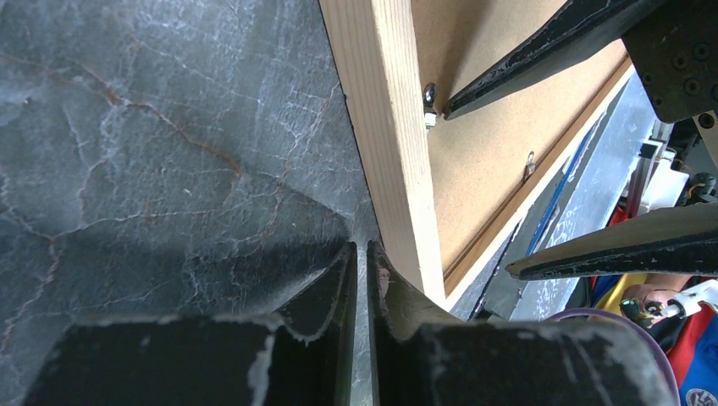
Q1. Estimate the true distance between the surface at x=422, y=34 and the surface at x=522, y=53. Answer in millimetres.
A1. The distance from the surface at x=422, y=34 to the surface at x=522, y=53 is 34 mm.

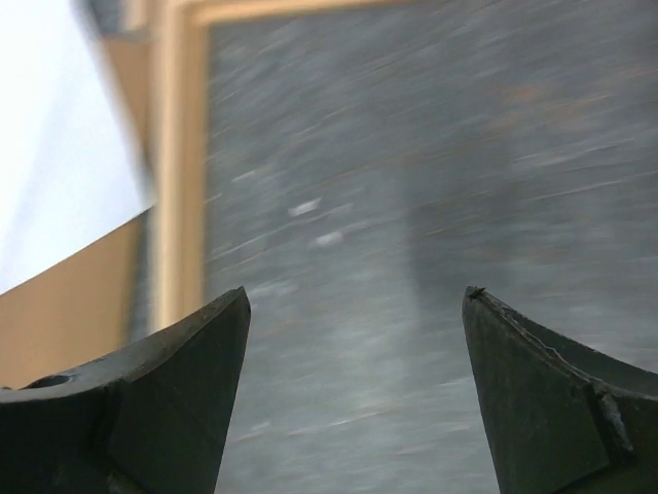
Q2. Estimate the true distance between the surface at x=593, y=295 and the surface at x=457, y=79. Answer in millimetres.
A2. The distance from the surface at x=593, y=295 to the surface at x=457, y=79 is 133 mm.

